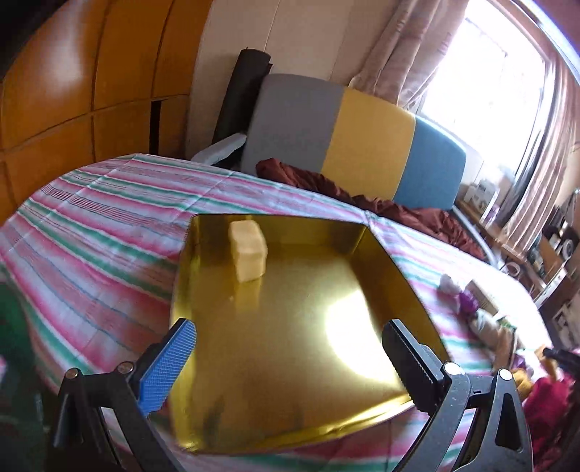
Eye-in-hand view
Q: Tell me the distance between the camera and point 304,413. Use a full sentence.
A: Point 304,413 is at a depth of 17.0 cm.
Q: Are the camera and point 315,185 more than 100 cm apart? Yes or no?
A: no
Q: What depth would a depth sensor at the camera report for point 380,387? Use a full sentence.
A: Point 380,387 sits 20.0 cm from the camera.
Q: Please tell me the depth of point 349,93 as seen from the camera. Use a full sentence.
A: The distance between the camera and point 349,93 comes out to 80.3 cm.
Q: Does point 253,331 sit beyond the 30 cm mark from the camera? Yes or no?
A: no
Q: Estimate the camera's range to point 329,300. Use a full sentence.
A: The photo places point 329,300 at a depth of 28.5 cm.
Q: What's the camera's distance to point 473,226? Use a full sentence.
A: The camera sees point 473,226 at a depth of 97.2 cm.
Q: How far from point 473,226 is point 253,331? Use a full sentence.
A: Point 473,226 lies at a distance from point 253,331 of about 137.5 cm.
